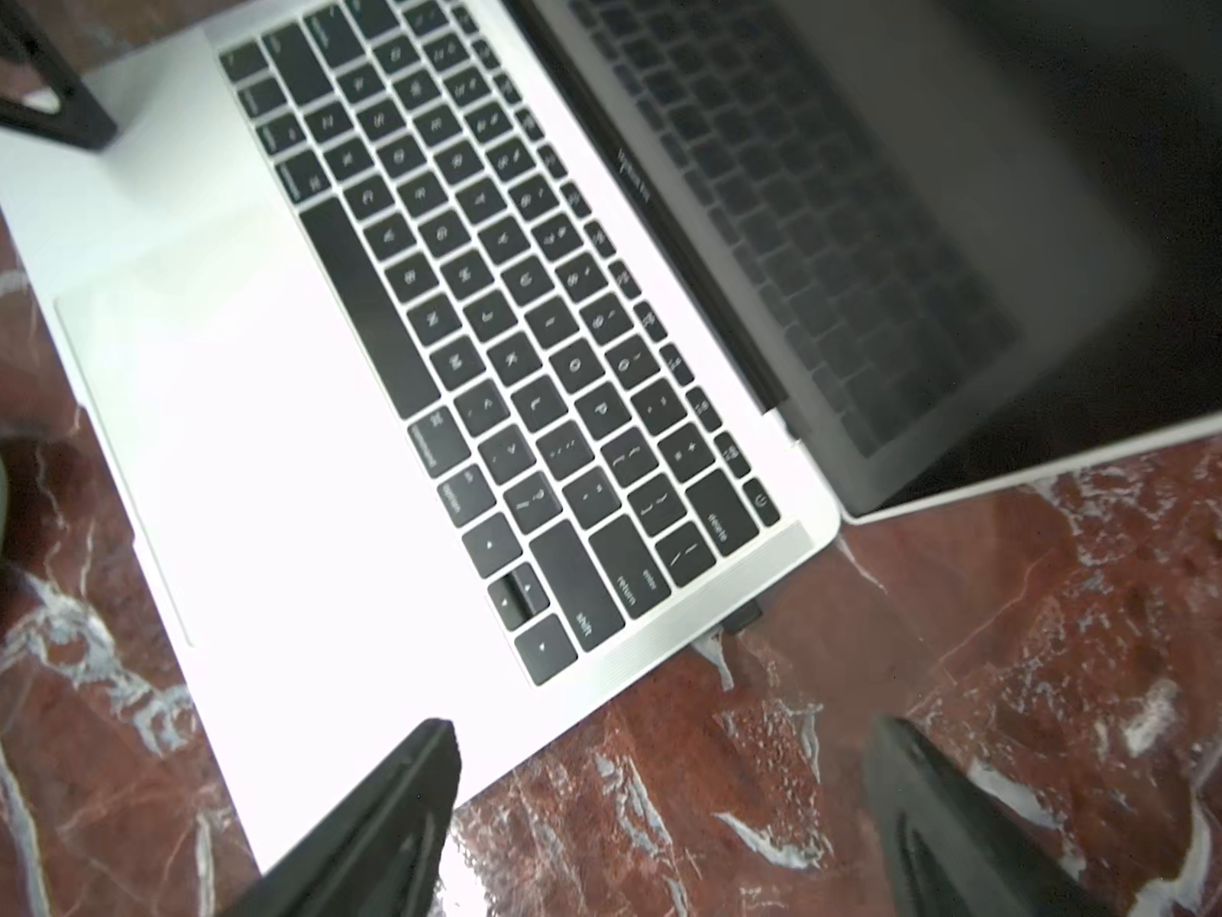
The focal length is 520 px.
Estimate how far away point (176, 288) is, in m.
0.195
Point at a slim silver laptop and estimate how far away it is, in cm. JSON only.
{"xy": [518, 307], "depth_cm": 19.8}
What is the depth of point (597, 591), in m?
0.178
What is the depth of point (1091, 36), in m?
0.089
